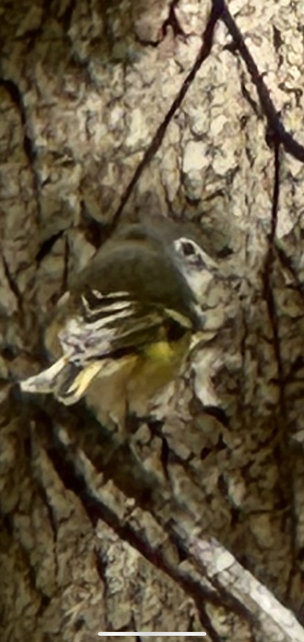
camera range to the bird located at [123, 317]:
753 millimetres
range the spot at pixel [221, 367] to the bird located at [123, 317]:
49 millimetres
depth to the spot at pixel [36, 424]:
764 millimetres
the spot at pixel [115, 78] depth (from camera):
768 millimetres
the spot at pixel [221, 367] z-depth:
771 millimetres
